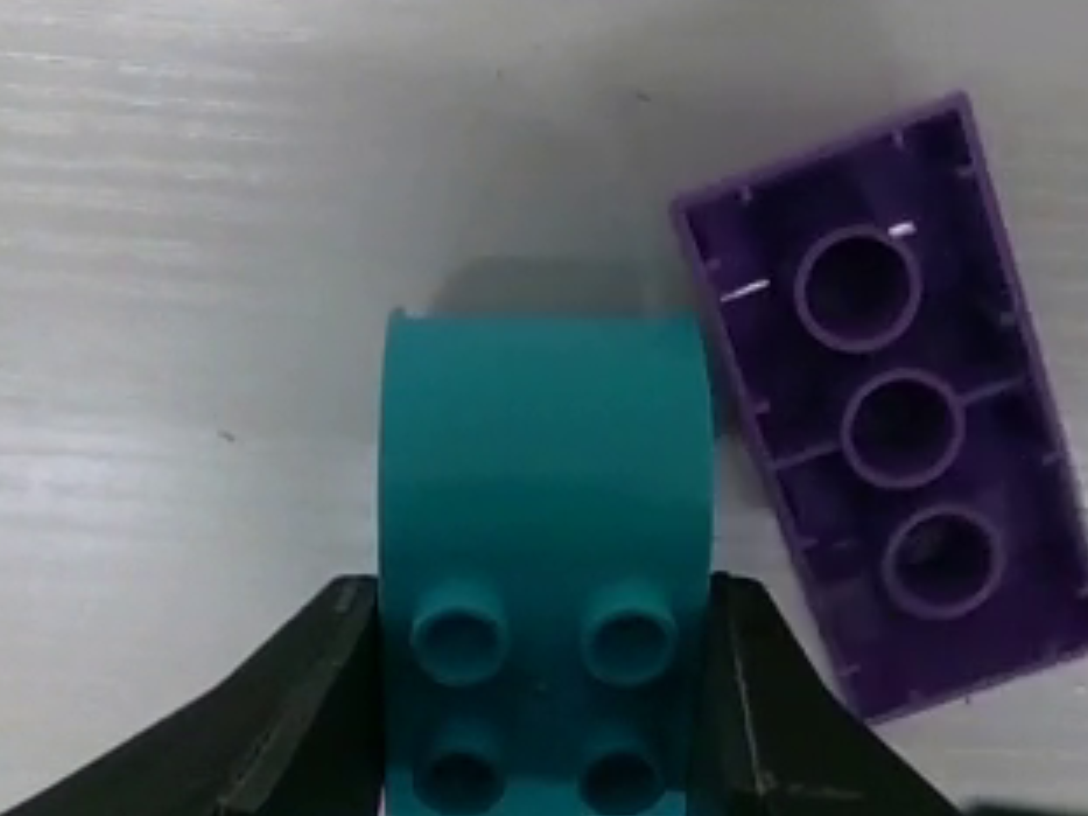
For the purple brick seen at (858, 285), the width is 31 millimetres.
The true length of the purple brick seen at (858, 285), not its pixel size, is 65 millimetres.
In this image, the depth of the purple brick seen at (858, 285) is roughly 146 millimetres.
